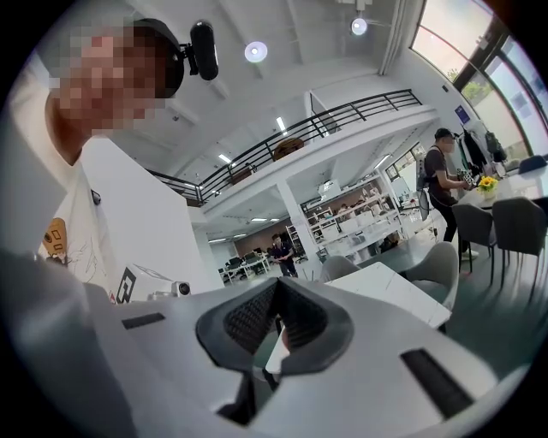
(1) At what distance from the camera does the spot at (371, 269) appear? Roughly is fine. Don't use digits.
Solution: seventy-six centimetres
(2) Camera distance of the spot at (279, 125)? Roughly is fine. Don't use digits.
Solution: five hundred eleven centimetres
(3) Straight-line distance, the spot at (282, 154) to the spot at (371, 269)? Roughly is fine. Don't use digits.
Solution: three hundred forty-four centimetres
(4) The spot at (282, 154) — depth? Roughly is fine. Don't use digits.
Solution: three hundred forty-three centimetres
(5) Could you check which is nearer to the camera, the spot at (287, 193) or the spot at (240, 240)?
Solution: the spot at (287, 193)
